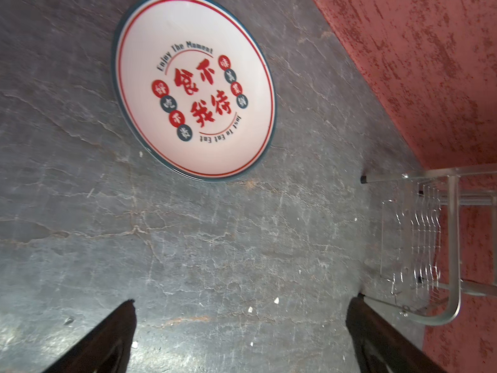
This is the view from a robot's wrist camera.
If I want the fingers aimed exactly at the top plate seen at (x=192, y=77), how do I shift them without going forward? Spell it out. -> left: six centimetres and up: eight centimetres
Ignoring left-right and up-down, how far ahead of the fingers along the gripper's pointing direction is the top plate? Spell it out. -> twenty-two centimetres
